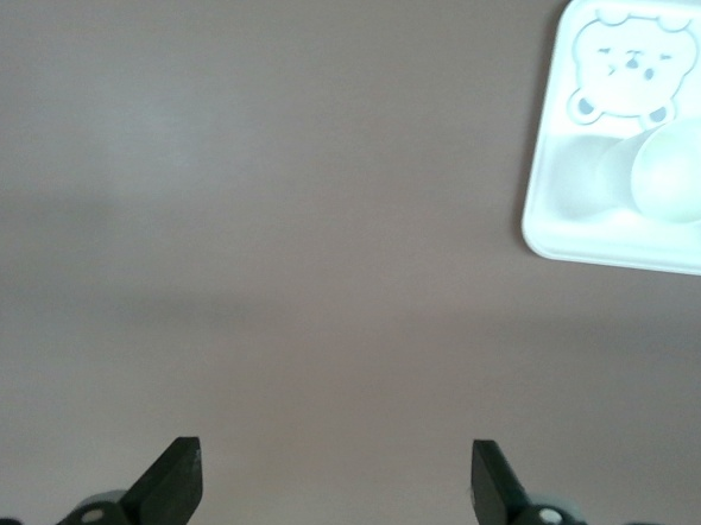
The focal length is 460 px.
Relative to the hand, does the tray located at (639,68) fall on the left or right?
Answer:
Right
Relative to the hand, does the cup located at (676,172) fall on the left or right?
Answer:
Right
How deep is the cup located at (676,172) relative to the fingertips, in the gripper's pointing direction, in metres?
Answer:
0.252 m
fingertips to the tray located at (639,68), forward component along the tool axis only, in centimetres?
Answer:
23.9 cm
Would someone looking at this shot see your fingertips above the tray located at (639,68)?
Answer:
No
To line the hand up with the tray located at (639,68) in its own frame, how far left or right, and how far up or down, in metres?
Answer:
Right: 0.240 m, up: 0.228 m
